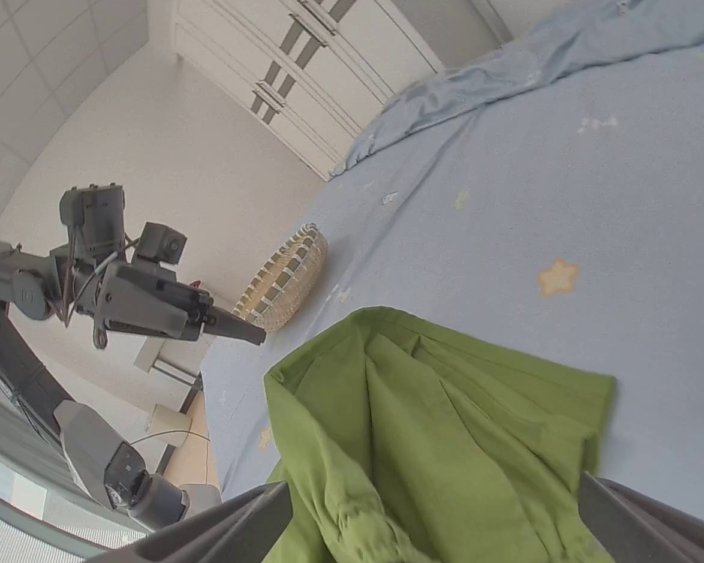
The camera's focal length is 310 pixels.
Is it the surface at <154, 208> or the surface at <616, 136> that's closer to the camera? surface at <616, 136>
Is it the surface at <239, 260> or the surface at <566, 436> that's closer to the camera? surface at <566, 436>
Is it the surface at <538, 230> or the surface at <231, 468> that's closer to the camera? surface at <538, 230>
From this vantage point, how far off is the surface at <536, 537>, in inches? 3.9
